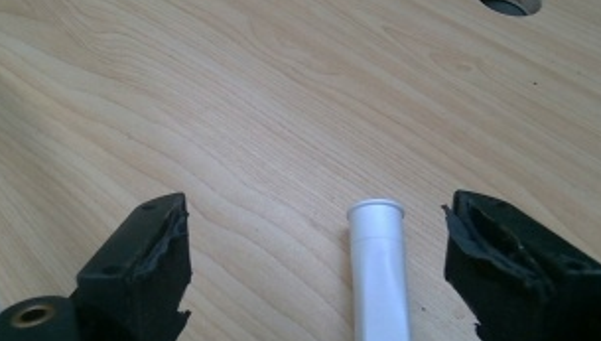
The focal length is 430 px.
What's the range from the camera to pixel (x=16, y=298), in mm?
179 millimetres.
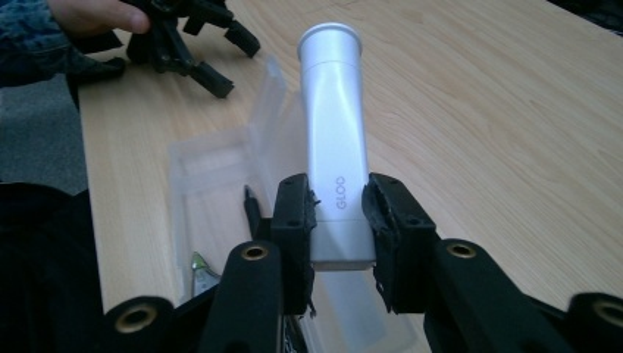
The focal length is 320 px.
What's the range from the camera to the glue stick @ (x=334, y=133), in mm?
117 millimetres.
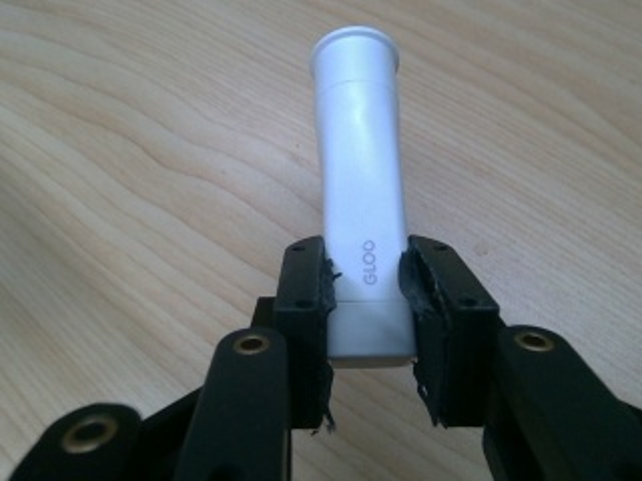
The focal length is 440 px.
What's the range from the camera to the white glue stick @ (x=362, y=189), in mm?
100 millimetres.
